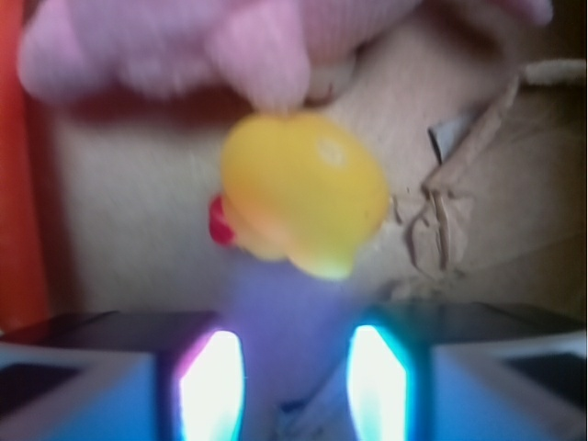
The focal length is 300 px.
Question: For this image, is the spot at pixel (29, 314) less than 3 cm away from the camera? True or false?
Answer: false

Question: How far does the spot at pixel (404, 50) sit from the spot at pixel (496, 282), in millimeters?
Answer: 63 mm

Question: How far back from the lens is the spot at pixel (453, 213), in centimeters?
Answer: 7.2 cm

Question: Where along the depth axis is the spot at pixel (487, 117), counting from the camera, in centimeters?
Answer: 6.2 cm

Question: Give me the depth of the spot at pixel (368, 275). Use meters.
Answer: 0.075 m

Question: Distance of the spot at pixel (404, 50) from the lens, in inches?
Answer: 2.8 in

